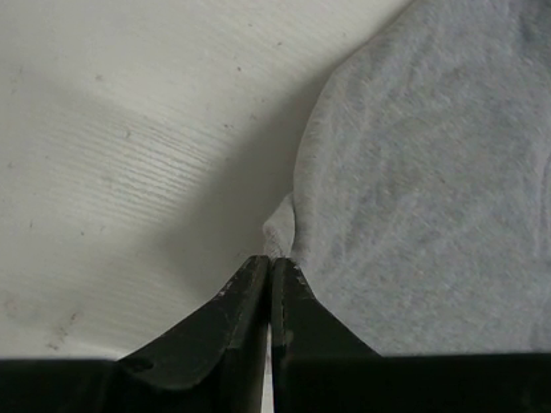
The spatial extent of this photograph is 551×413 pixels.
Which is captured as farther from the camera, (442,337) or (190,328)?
(442,337)

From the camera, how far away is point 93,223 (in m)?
0.215

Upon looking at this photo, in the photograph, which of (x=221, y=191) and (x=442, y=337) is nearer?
(x=221, y=191)

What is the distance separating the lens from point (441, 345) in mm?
309

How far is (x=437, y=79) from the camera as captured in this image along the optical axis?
1.030ft

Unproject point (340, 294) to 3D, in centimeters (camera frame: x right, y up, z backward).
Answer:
(3.4, -4.6, -26.9)

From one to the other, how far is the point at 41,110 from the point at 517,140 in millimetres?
292

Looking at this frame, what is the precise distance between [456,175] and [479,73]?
0.074 m

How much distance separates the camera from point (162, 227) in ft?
0.757

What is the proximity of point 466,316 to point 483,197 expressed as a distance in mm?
77

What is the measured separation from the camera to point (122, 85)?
0.224 meters

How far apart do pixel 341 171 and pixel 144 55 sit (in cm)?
11.3

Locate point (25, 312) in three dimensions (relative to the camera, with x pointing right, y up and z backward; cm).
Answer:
(-9.7, -4.1, -20.1)

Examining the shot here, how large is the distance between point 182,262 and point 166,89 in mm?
78

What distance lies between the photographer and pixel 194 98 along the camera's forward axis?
24.1cm

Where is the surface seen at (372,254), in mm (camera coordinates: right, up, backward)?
(53, -26, -280)

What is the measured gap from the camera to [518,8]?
35.8 centimetres

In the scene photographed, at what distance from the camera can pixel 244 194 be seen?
25.3cm

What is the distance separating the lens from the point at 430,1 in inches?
12.48

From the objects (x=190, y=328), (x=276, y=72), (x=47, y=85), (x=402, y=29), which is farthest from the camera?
(x=402, y=29)

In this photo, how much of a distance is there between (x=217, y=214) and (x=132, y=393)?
20.7 centimetres

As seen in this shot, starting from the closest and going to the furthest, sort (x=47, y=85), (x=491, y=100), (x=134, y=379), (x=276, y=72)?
(x=134, y=379), (x=47, y=85), (x=276, y=72), (x=491, y=100)

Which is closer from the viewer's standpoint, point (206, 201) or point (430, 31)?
point (206, 201)
